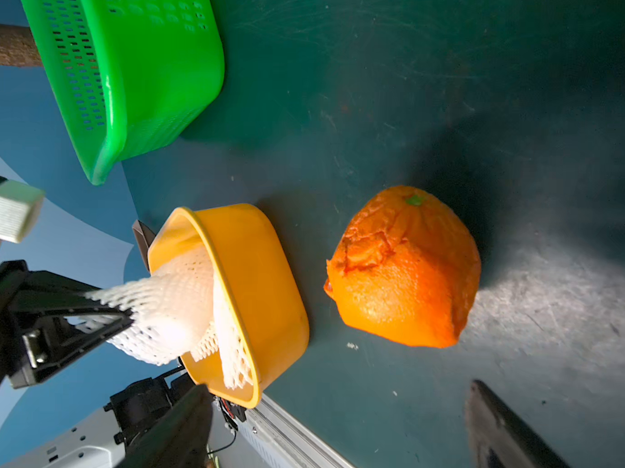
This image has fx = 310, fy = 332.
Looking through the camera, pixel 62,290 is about 26 centimeters away.
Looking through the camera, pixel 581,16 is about 10 centimeters away.
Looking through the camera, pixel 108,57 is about 18 centimeters away.
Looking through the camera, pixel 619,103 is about 10 centimeters away.
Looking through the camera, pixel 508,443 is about 7 centimeters away.
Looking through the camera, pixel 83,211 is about 69 centimeters away.
